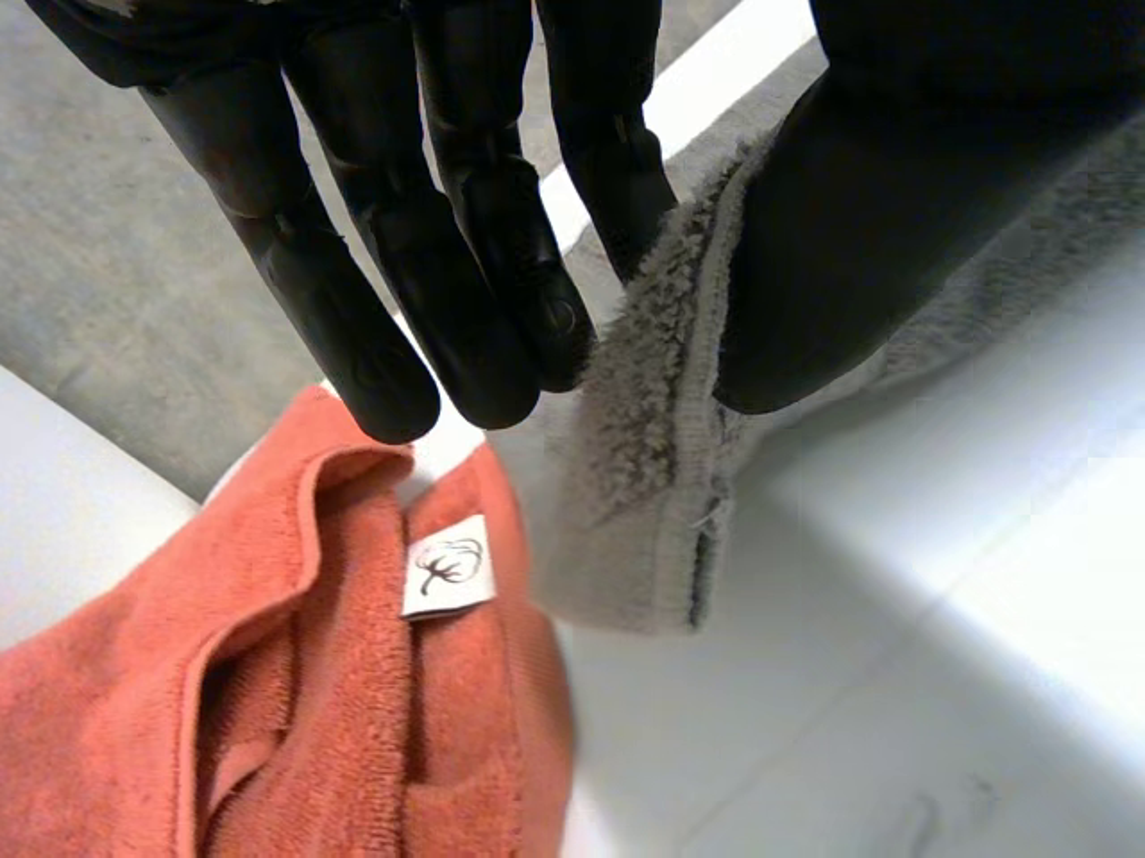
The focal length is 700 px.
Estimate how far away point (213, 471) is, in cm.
62.0
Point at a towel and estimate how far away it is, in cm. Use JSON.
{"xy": [244, 701], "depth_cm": 22.7}
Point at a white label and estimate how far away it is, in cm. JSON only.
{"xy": [448, 563], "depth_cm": 26.3}
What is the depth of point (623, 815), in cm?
16.3
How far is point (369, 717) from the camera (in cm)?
19.2
